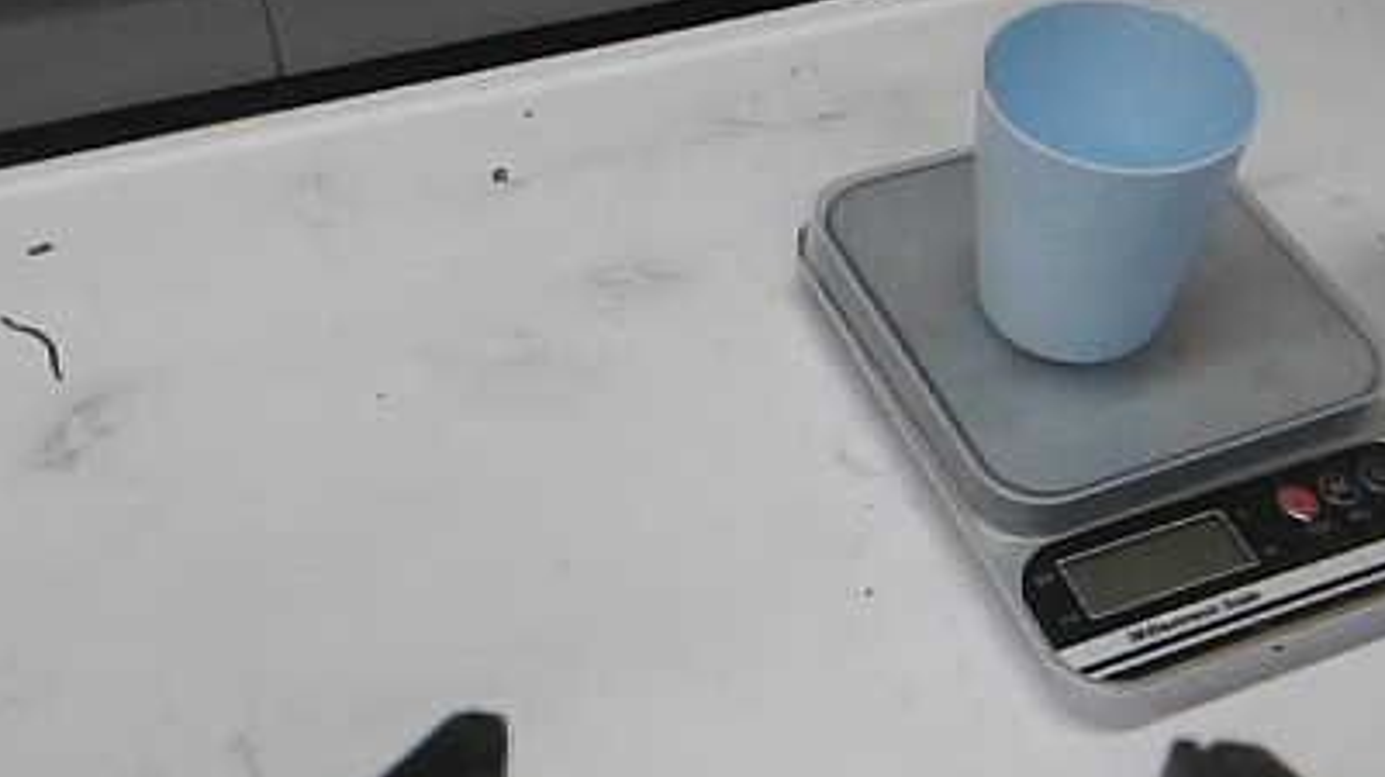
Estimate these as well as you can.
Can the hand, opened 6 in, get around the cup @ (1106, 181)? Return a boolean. true
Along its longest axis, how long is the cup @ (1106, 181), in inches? about 3.9 in
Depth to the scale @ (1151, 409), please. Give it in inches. about 19.2 in
